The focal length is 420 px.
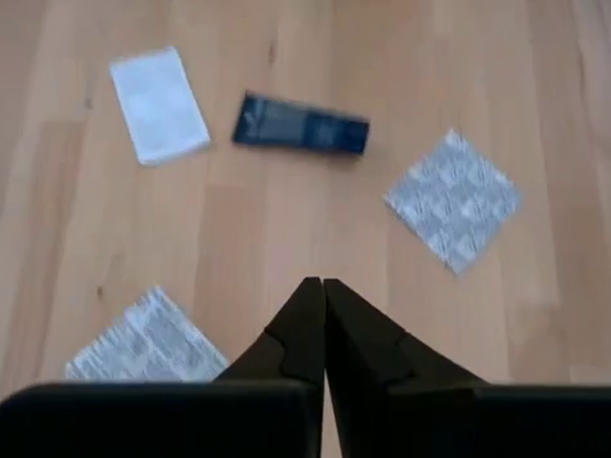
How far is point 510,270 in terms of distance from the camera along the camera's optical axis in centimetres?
33.5

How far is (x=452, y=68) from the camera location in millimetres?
374

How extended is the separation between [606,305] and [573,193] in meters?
0.094

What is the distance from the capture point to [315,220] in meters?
0.319

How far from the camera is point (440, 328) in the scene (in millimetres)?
314

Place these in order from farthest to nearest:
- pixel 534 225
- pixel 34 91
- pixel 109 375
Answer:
pixel 534 225 > pixel 34 91 > pixel 109 375

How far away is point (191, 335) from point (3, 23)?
0.289 meters

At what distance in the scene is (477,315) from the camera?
1.055 feet

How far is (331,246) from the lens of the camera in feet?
1.038

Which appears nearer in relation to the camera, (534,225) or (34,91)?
(34,91)

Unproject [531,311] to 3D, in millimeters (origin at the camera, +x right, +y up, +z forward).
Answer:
(174, -64, 329)

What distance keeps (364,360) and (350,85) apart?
0.320 meters

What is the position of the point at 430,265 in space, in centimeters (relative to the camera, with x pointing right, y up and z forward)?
(9.5, -2.8, 32.5)

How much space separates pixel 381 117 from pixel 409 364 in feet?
1.020

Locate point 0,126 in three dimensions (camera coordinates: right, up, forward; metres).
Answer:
(-0.228, 0.076, 0.299)

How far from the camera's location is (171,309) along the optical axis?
0.285 metres

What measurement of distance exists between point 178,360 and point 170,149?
0.507 feet

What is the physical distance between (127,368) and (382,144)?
0.253 meters

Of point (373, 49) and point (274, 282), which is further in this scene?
point (373, 49)

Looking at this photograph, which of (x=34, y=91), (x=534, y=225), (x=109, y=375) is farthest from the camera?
(x=534, y=225)

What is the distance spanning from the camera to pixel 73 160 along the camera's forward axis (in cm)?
30.1

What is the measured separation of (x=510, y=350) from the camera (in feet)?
1.046
